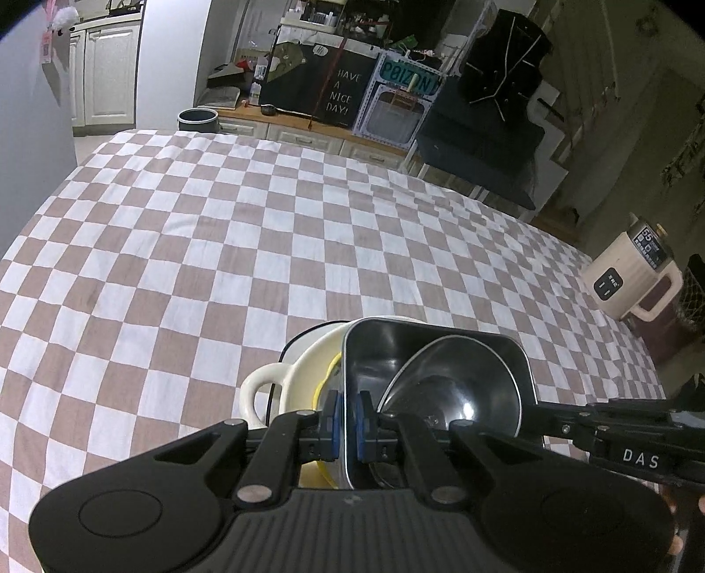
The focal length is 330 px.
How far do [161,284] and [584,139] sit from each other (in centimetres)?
272.2

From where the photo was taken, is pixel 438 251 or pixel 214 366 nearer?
pixel 214 366

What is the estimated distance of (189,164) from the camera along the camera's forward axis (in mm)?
407

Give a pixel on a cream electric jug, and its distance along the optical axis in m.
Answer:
[630,282], 0.504 m

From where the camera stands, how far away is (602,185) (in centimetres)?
212.3

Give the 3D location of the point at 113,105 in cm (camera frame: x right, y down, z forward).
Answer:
(-160.4, -146.1, 140.5)

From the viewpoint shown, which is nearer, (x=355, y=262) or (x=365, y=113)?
(x=355, y=262)

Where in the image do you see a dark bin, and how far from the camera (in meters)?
(197, 120), 1.514 meters

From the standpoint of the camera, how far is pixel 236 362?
10.56 inches

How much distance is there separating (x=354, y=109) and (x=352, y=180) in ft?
5.385

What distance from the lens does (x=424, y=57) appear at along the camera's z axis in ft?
4.761

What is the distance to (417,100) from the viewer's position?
63.88 inches

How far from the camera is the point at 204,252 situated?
1.066ft

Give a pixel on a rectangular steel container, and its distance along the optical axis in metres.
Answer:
(396,339), 0.200 metres

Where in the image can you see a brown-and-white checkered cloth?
(220, 246)

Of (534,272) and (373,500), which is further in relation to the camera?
(534,272)

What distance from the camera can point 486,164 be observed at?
6.015ft

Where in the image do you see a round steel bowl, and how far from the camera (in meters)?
(449, 388), 0.209 meters

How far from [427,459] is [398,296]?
0.311m

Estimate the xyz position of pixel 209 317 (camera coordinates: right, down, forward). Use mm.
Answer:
(-130, -5, 284)

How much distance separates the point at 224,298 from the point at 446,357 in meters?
0.211

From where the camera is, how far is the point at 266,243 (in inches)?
14.18
